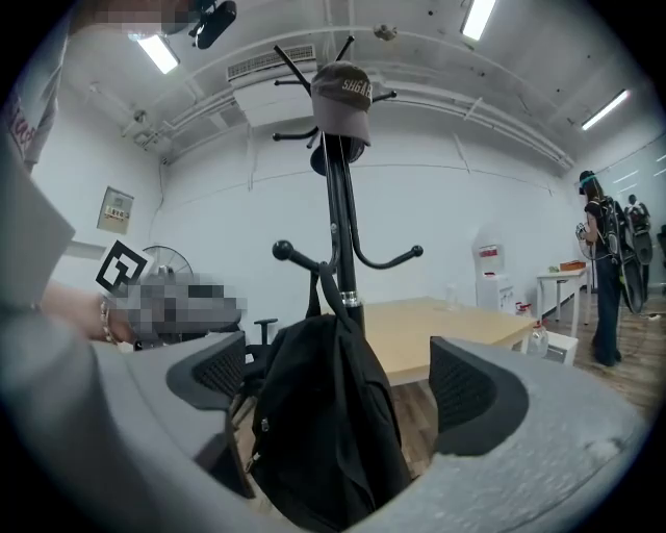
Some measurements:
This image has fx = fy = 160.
Relative to the camera, the point at (259, 313) sits at a depth of 1.36 meters.
The segment joining the point at (251, 345) and the point at (413, 292) has a length of 1.51 meters.
The camera sees the point at (365, 290) at a depth of 1.33 meters.
The distance between the lens and the point at (221, 200) is 1.49 meters.
Measured from the camera, the point at (426, 182) is 1.40 meters away.
Looking through the camera, the point at (208, 165) is about 1.56 meters away.
A straight line from the point at (259, 313) to the point at (208, 165) would be 2.03 meters long.
The direct distance between the point at (365, 290) and the point at (426, 182) works out to 1.27 meters.
